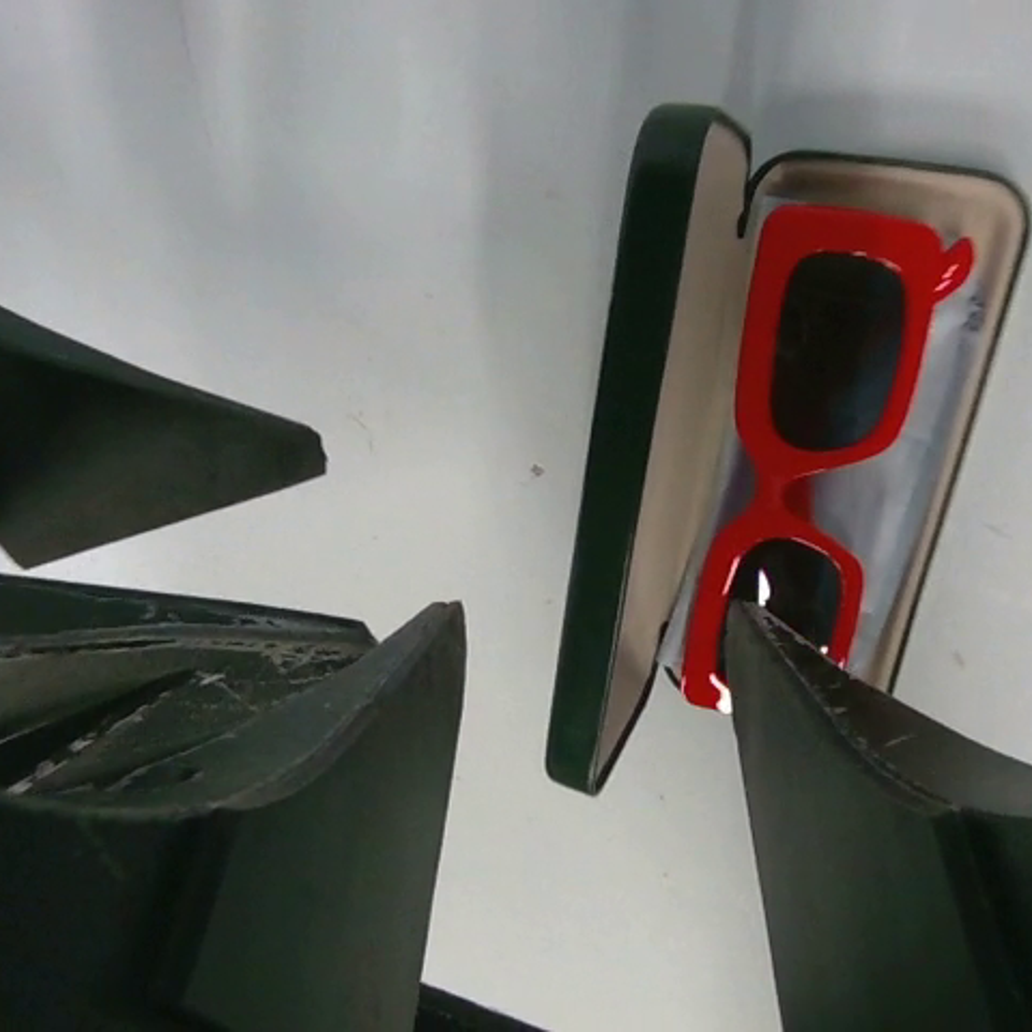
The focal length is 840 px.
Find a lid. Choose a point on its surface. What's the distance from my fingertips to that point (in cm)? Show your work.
Where the fingertips would meet: pixel (594, 617), depth ~ 14.9 cm
Lid: pixel (665, 396), depth ~ 17.9 cm
Ahead = object depth - fingertip depth = 17.9 - 14.9 = 3.0 cm
Right of the fingertips ~ 1.5 cm
Down from the fingertips ~ -4.4 cm
Straight-line distance = sqrt(ahead**2 + right**2 + down**2) = sqrt(3.0**2 + 1.5**2 + (-4.4)**2) = 5.5 cm
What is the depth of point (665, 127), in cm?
16.2
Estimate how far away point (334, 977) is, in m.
0.078
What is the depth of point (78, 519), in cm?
20.3
